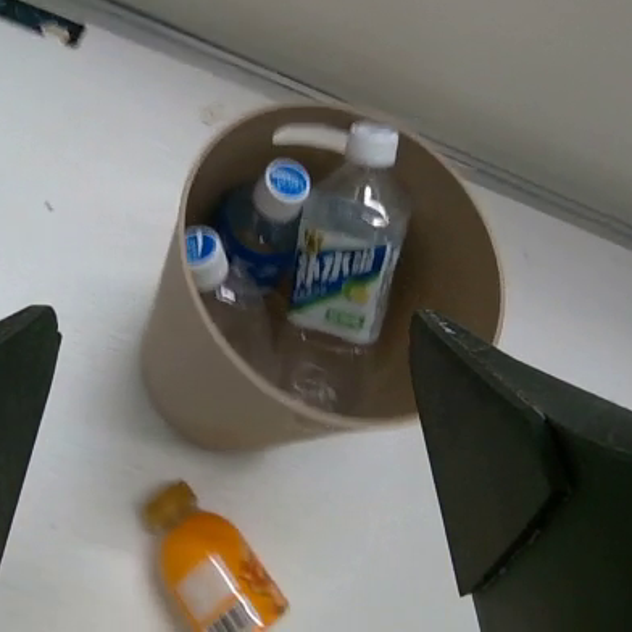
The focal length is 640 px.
If the orange bottle located at (223, 590) is towed to the right on screen, is it being pulled toward the labelled bottle located at (355, 213)?
Answer:
yes
When the wrist drifts right in the image from above the labelled bottle located at (355, 213), is it going toward or away from the orange bottle located at (223, 590)?
Answer:
away from
